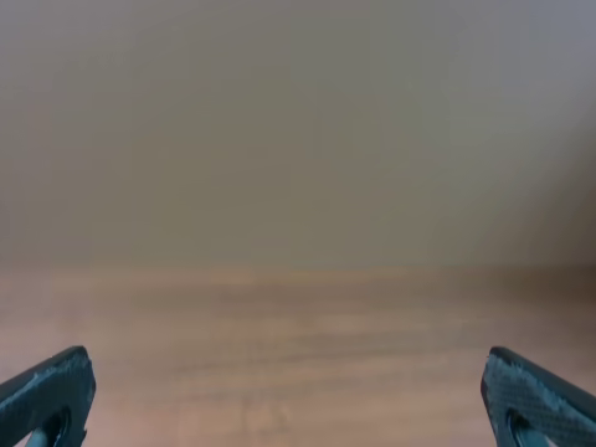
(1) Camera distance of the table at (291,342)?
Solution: 51.3 cm, roughly.
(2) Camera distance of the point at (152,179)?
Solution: 58.1 cm, roughly.
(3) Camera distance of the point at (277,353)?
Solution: 48.9 cm, roughly.
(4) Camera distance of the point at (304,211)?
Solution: 66.0 cm, roughly.
